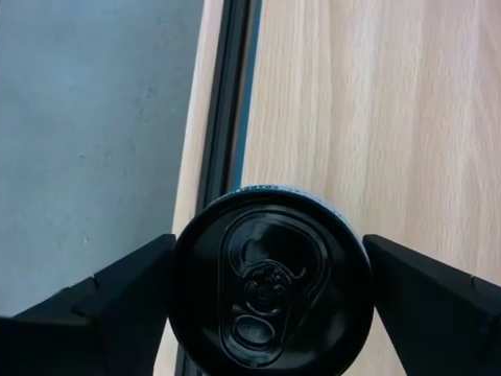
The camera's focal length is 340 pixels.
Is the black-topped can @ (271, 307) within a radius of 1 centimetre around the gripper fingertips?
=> No.
